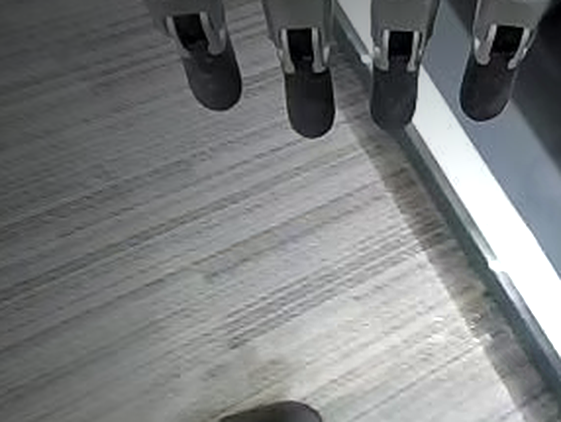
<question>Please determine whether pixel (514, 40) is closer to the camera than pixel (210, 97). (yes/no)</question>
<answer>Yes.</answer>
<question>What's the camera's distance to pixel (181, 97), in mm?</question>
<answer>637 mm.</answer>
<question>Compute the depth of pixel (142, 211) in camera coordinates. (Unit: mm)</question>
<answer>598 mm.</answer>
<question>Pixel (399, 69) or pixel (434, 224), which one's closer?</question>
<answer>Pixel (399, 69).</answer>
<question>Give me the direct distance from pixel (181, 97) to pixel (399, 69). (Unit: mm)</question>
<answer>495 mm.</answer>
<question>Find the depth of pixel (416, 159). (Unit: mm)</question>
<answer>604 mm.</answer>
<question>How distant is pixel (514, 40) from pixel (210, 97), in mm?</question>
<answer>82 mm.</answer>
